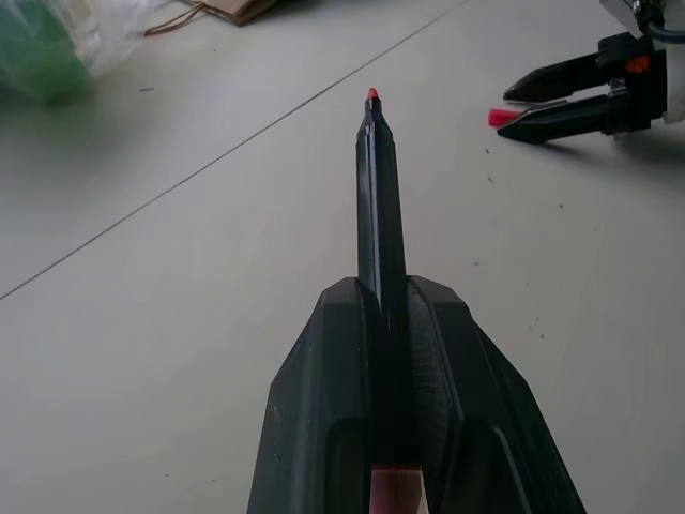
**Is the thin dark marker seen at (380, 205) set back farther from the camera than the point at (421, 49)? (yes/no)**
No.

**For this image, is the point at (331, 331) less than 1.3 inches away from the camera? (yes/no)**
No.

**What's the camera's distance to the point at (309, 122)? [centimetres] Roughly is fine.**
31 centimetres.

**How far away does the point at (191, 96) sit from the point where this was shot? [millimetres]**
336 millimetres.

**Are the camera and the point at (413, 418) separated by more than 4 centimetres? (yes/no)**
Yes.

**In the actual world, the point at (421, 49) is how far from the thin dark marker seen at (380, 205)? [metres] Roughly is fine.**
0.33 metres.

